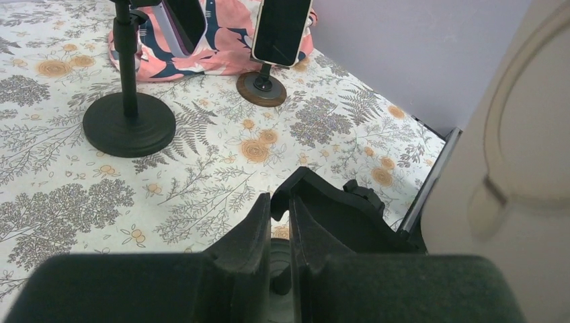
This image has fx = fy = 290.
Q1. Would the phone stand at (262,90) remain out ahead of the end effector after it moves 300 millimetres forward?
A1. Yes.

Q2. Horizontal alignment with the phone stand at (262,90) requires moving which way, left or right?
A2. Left.

